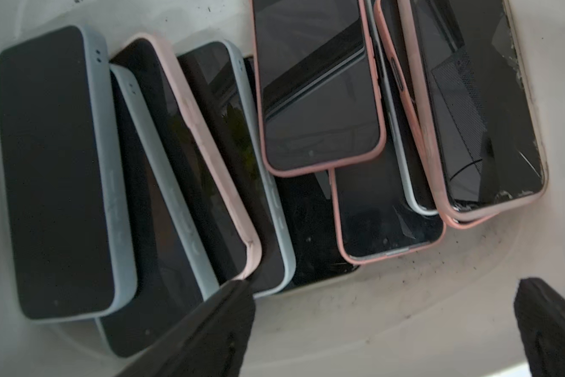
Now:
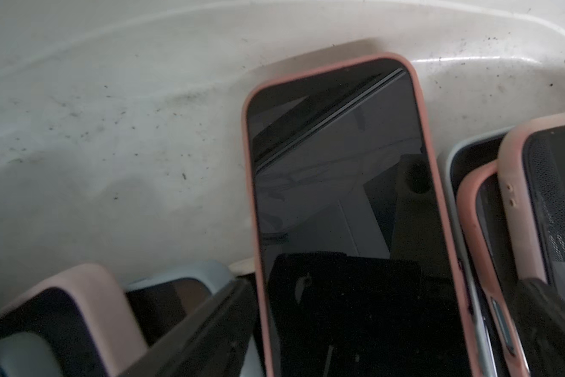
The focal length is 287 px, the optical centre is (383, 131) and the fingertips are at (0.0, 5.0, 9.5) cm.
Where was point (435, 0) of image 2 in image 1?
out of view
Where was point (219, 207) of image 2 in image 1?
[230, 29]
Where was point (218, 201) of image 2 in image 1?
[230, 26]
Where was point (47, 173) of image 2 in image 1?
[125, 2]
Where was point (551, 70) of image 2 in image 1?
out of view
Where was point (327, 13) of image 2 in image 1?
out of view
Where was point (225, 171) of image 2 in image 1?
[234, 7]
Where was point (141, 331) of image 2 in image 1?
[185, 77]
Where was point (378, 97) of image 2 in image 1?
out of view
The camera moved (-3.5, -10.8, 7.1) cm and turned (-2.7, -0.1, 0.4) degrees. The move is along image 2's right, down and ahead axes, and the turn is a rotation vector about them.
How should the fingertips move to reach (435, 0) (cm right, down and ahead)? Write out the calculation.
Same point in image 1: out of view, so can't triangulate
Depth ≈ 10.8 cm
Right of the camera ≈ 2.0 cm
Down from the camera ≈ -4.6 cm
Offset = (right, down, depth) - fingertips = (2.0, -4.6, 10.8) - (0.0, 5.0, 9.5) = (2.0, -9.6, 1.3) cm
Is that point where the fingertips would close? no
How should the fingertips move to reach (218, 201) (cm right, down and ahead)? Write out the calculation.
Same point in image 1: (230, 26)
Lens distortion: small
With the camera's turn undone = (230, 26) rotated by (2.7, 0.1, -0.4) degrees = (227, 12)
Disparity in y = 12 - 201 = -189 px
Pixels from centre = 12 - 131 = -119 px
Depth = (focal length × move down - pixels from centre × move ahead) / disparity = (287 × (-10.8) - (-119) × 7.1) / (-189) = (-3099.6 - (-844.9)) / (-189) = -2254.7 / (-189) = 11.9 cm
Right of the camera ≈ -6.8 cm
Down from the camera ≈ 2.7 cm
Offset = (right, down, depth) - fingertips = (-6.8, 2.7, 11.9) - (0.0, 5.0, 9.5) = (-6.8, -2.3, 2.4) cm
Is that point where the fingertips would close? no
